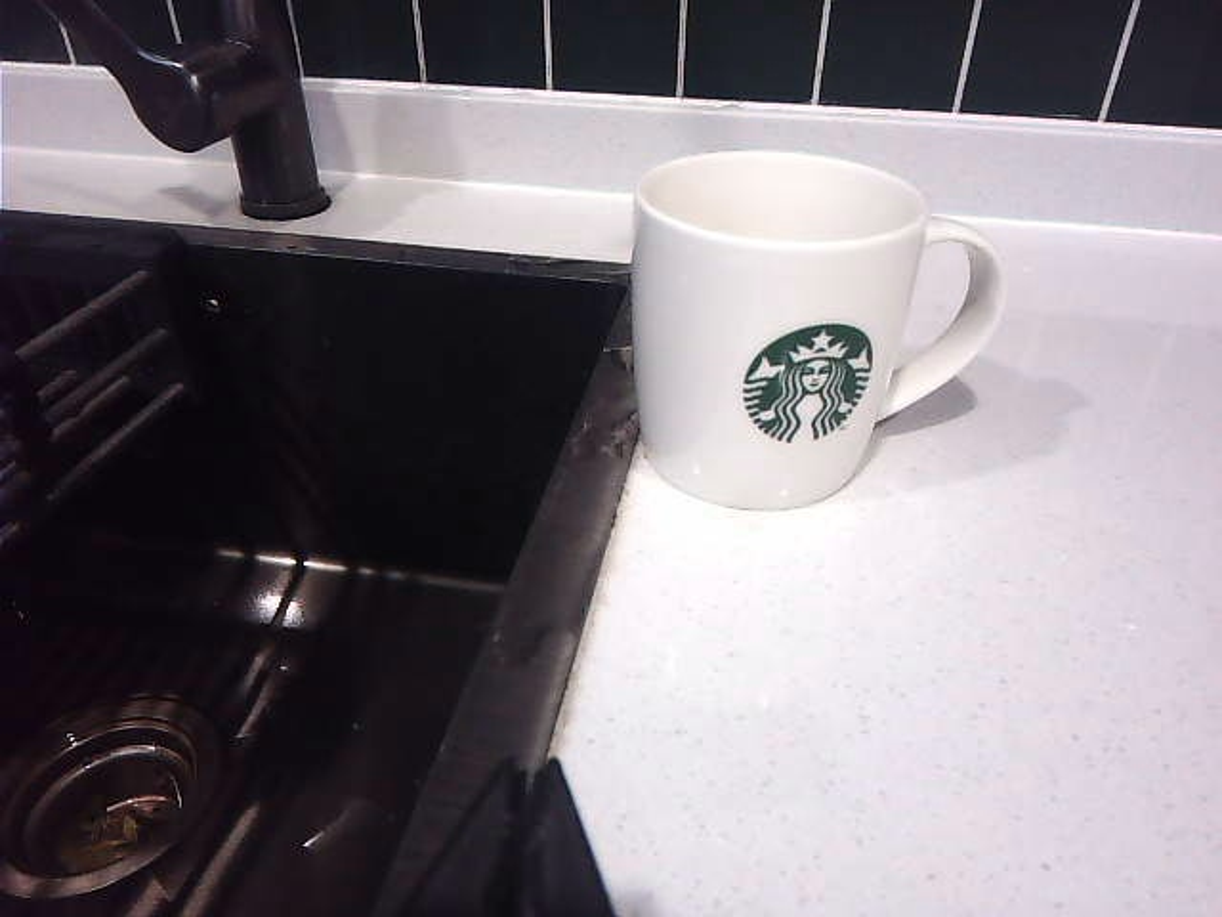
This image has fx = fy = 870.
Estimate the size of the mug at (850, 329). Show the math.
True size ≈ 12.3 cm
Edges: (634, 329), (991, 329)
Size in pixels = 991 - 634 = 357 px
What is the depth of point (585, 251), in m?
0.460
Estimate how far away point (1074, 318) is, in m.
0.401
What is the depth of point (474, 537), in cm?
50.6
